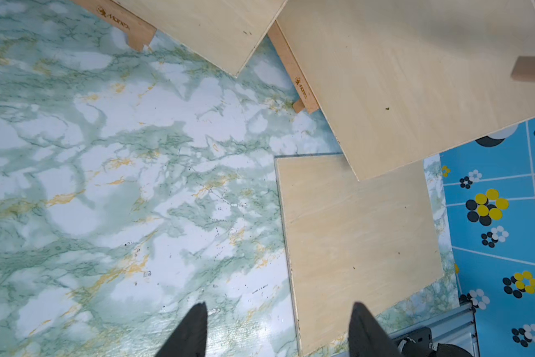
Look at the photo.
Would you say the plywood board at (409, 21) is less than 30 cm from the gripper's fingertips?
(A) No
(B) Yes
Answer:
(A) No
